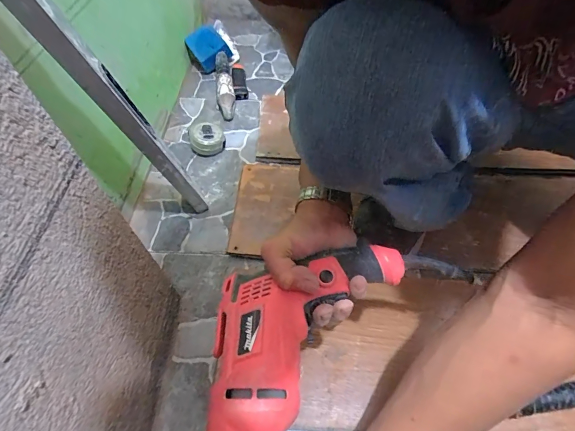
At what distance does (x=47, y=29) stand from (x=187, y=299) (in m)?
0.351

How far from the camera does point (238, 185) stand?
615mm

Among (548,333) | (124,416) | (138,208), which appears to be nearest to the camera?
(548,333)

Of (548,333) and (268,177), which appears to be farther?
(268,177)

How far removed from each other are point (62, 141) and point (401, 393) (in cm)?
36.0

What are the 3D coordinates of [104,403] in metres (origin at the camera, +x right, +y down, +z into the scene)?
(-0.164, 0.168, 0.303)

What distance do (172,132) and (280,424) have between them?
586mm

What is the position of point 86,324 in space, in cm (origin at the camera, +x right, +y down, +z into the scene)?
(-16.6, 9.0, 27.9)

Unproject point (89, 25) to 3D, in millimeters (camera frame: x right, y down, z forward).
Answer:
(-273, -262, 465)

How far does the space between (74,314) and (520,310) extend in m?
0.349

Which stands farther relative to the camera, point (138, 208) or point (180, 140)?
point (180, 140)

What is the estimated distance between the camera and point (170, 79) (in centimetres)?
72.4

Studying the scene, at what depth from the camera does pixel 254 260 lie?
535 mm

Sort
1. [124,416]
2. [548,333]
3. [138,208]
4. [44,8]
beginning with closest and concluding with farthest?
[548,333] → [44,8] → [124,416] → [138,208]

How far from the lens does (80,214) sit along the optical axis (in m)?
0.272

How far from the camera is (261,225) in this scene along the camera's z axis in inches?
21.79

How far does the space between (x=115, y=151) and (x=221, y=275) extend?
0.253m

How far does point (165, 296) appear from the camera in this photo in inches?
17.12

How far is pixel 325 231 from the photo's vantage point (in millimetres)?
343

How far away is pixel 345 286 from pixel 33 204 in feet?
0.843

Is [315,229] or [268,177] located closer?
[315,229]

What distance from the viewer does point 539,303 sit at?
0.254 meters

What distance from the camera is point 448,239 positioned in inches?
21.56
